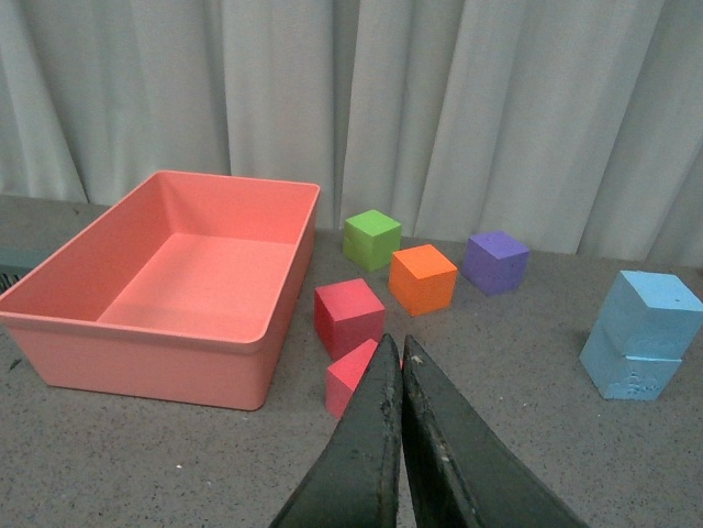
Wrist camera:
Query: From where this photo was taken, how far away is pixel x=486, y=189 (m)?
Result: 0.673 meters
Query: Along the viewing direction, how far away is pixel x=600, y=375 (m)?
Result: 0.464 meters
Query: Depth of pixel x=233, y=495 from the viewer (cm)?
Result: 35.0 centimeters
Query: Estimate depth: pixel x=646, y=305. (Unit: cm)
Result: 39.6 centimeters
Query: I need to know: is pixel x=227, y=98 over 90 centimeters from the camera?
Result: nope
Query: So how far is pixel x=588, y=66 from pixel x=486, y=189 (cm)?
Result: 20.4 centimeters
